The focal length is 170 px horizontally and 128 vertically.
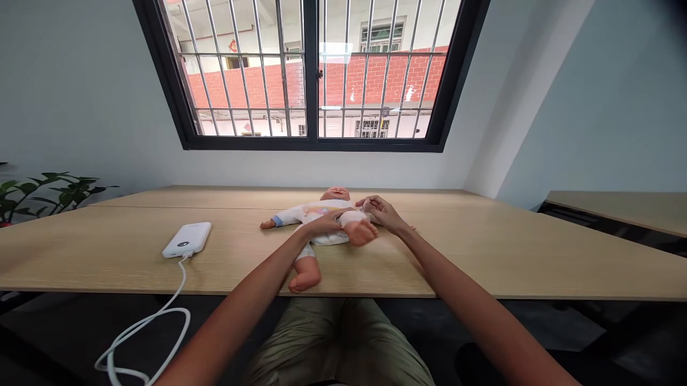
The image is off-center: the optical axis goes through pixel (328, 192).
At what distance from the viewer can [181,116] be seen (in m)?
0.885

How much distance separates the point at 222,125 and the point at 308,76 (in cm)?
658.5

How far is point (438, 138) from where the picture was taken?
925 mm

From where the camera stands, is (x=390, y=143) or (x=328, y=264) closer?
(x=328, y=264)

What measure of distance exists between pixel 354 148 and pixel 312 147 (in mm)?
244

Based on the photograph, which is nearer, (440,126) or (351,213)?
(351,213)

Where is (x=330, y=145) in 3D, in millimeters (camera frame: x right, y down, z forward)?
(9, -350, 951)

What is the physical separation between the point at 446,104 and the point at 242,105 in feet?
16.284

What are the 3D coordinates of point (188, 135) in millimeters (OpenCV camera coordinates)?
(-767, -409, 928)

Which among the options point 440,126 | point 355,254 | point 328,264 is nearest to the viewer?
point 328,264

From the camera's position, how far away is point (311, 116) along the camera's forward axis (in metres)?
0.875

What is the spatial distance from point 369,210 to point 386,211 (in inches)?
1.52

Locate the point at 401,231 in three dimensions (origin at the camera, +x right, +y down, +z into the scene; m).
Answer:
(0.157, 0.111, 0.366)

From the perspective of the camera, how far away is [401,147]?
996mm

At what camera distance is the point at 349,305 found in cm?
42.8

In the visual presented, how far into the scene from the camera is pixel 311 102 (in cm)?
84.0

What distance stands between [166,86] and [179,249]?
1.024 m

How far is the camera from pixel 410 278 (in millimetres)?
329

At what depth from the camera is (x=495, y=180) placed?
88.5 centimetres

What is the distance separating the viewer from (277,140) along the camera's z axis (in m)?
0.937

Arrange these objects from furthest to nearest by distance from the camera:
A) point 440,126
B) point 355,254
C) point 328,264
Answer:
point 440,126
point 355,254
point 328,264

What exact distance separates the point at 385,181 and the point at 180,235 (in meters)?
1.439
